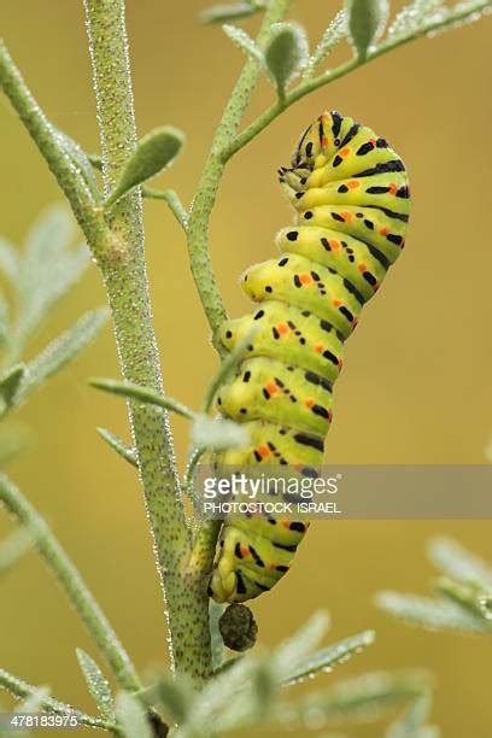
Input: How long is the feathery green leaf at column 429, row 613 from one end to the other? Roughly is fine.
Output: 1 centimeter
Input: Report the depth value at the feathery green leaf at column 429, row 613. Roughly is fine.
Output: 17 centimeters
